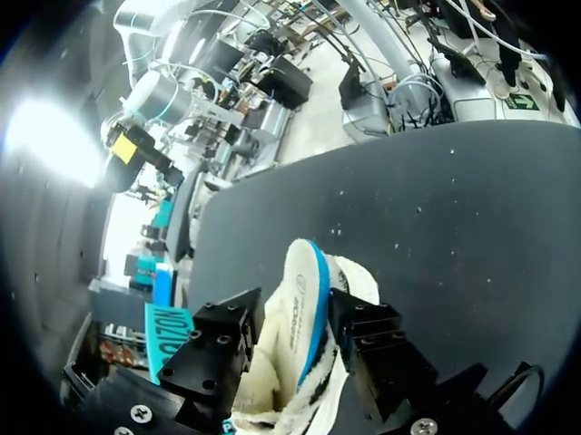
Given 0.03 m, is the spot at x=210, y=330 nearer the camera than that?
No
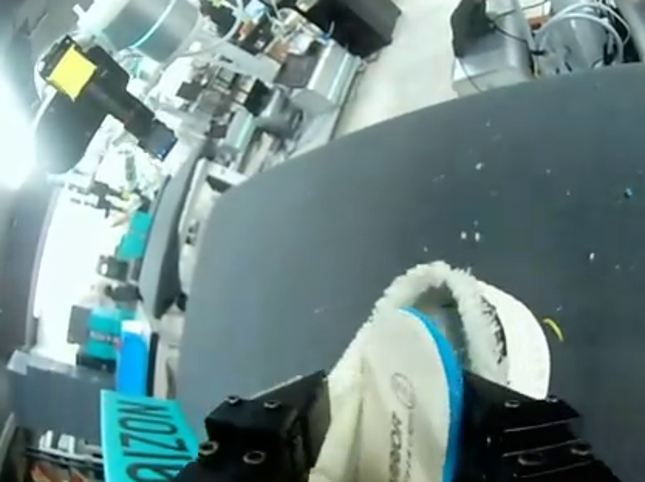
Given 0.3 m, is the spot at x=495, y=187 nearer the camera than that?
Yes
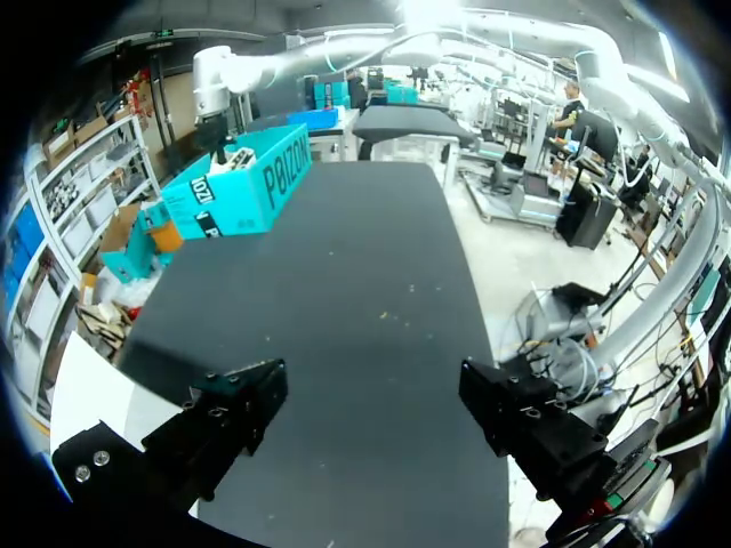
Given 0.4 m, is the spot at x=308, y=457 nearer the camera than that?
Yes
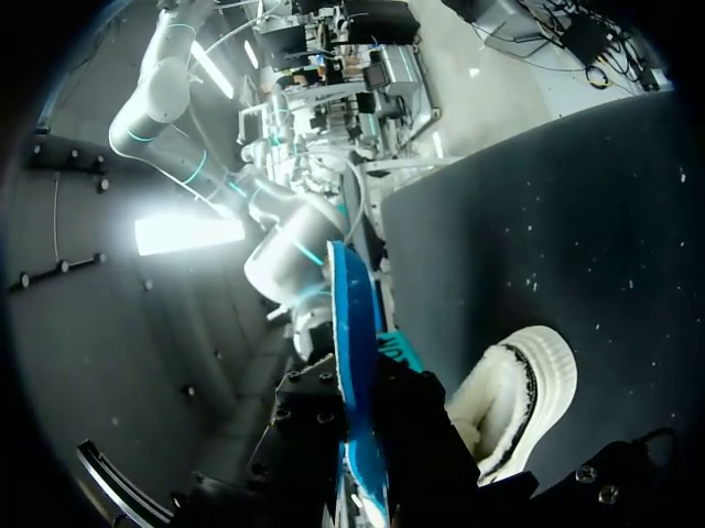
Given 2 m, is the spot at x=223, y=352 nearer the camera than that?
No
